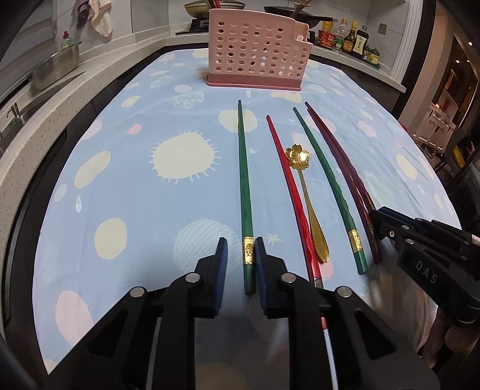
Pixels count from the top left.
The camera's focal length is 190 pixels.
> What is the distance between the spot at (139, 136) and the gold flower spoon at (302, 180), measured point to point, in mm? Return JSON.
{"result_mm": 184}
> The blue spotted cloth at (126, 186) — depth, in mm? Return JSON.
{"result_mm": 144}
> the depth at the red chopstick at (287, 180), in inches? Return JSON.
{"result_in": 6.5}
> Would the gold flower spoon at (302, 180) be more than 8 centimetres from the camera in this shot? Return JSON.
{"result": true}
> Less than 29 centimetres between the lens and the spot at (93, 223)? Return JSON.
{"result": true}
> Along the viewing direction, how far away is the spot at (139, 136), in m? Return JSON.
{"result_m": 0.183}
